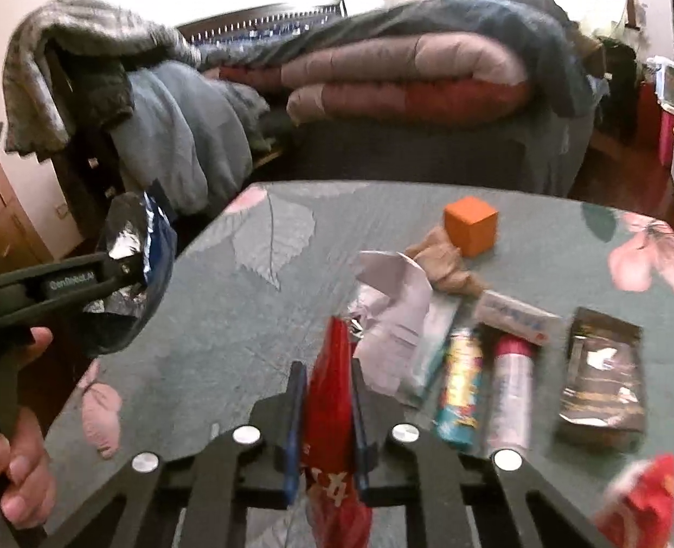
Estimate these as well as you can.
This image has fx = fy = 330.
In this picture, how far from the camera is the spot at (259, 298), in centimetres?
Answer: Around 28.1 centimetres.
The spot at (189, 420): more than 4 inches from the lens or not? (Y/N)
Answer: Y.
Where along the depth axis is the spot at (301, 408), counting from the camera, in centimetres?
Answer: Roughly 8.8 centimetres from the viewpoint.
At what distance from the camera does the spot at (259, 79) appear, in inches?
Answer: About 32.5 inches.
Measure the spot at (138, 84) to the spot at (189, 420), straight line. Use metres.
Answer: Somewhere around 0.671 metres.
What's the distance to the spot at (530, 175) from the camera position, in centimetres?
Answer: That's 47.6 centimetres.
